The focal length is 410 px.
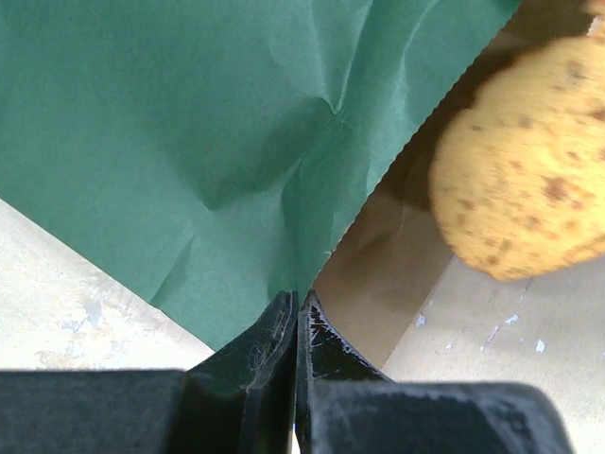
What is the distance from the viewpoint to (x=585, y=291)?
235 millimetres

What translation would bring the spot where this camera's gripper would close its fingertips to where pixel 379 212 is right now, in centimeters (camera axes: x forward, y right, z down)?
(11.8, 5.2, -3.5)

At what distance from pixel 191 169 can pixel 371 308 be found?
14.1cm

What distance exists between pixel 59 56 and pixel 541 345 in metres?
0.334

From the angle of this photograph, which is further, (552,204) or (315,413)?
(552,204)

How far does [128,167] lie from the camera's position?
24.7 cm

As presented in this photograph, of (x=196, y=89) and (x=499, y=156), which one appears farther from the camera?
(x=196, y=89)

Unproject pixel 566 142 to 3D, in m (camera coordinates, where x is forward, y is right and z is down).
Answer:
(0.136, 0.091, -0.029)

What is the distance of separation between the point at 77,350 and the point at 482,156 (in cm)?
29.9

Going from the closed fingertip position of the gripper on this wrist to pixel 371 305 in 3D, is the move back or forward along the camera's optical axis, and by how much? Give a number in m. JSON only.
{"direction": "forward", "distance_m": 0.114}

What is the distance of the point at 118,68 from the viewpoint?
0.780ft

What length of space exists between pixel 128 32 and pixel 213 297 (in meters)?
0.159

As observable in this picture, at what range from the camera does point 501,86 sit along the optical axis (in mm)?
145

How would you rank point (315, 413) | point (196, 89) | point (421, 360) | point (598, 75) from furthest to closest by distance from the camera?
point (421, 360), point (196, 89), point (598, 75), point (315, 413)

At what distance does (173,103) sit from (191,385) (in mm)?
224

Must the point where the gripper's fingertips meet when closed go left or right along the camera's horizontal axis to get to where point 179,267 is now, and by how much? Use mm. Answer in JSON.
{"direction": "left", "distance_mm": 75}

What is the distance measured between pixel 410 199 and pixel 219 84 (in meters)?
0.135

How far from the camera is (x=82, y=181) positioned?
253 mm

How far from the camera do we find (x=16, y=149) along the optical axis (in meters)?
0.259

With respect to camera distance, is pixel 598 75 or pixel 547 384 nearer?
pixel 598 75

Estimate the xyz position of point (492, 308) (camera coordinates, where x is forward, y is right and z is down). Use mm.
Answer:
(245, 118, 50)

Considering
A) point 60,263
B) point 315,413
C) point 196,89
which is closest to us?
point 315,413

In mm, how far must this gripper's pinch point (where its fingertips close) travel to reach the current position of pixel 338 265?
118

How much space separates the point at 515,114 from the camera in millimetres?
143

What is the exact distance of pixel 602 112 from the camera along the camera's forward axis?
130 millimetres

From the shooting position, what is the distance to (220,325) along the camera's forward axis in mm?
253

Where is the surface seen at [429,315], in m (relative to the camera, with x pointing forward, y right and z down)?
(0.253, 0.080, 0.056)
